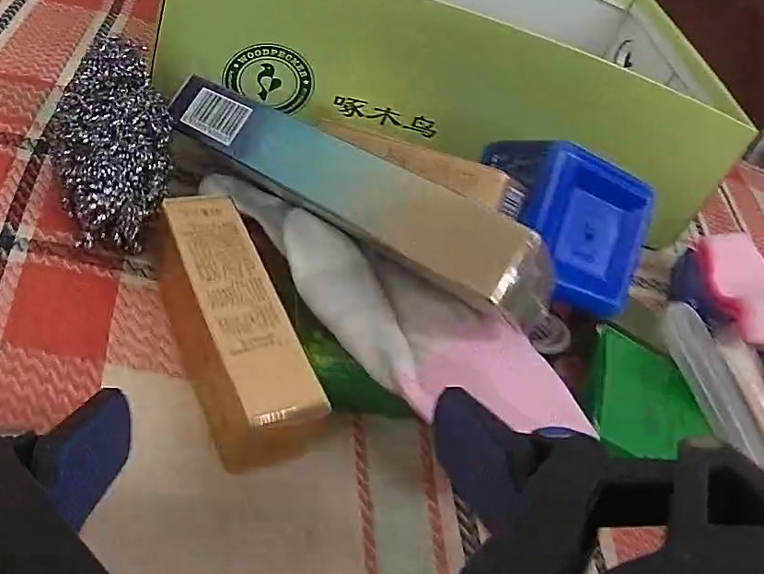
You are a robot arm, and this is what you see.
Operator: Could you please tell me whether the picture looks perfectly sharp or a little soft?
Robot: A little soft and blurry
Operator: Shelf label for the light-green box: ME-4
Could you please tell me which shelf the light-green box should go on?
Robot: The light-green box should go on shelf ME-4.
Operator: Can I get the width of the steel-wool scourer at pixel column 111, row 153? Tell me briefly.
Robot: 1.6 inches, roughly.
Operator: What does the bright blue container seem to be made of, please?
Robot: Plastic
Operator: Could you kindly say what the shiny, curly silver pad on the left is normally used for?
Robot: It is normally used for scrubbing dirty pots and pans.
